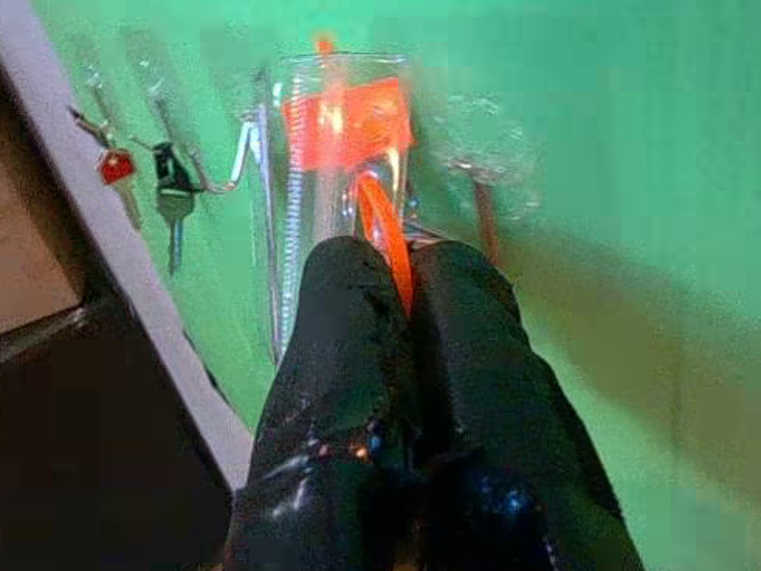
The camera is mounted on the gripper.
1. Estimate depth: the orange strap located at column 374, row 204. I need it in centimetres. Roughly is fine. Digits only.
11
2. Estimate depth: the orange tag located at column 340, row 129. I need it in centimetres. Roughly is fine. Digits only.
12
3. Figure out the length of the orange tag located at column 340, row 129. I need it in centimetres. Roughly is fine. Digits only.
2
